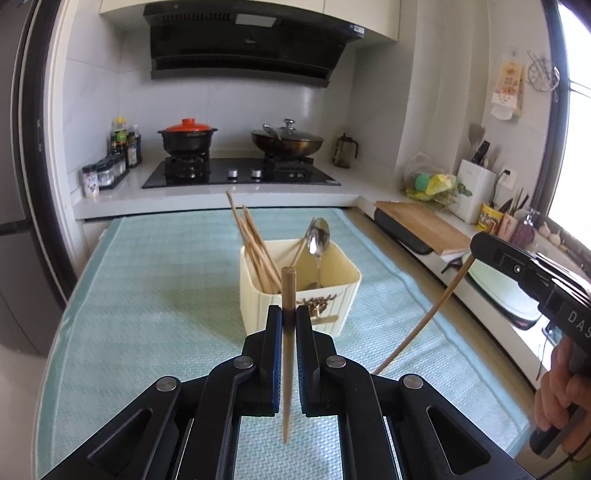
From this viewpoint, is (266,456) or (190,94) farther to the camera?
(190,94)

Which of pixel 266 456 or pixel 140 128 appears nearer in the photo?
pixel 266 456

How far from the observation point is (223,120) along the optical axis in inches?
44.36

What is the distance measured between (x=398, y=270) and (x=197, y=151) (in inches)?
32.90

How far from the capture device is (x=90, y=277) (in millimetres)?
411

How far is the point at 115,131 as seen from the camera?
2.720ft

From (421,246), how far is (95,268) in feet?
2.705

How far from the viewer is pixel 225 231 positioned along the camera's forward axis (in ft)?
2.167

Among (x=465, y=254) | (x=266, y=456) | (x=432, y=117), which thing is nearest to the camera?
(x=266, y=456)

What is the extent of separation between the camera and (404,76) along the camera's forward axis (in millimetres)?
838

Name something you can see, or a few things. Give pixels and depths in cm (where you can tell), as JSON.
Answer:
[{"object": "metal spoon", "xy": [317, 237], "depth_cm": 41.2}, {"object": "red-lidded pot", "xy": [187, 137], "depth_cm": 82.4}, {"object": "teal mat", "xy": [146, 305], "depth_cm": 38.7}, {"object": "wok", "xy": [288, 141], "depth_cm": 90.3}, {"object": "cream utensil holder", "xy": [300, 291]}, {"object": "wooden cutting board", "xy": [421, 227], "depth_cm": 66.8}]

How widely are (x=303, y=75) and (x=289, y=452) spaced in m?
1.352

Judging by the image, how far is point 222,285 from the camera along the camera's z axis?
1.558 feet

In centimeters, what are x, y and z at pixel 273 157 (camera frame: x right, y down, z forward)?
(-9.1, -34.7, 100.9)

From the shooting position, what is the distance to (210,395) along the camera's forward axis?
61 millimetres

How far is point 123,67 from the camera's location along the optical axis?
77.8 centimetres

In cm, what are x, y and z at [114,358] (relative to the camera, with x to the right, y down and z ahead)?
(-27.8, 18.0, 27.7)

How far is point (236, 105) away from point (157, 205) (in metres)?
0.725
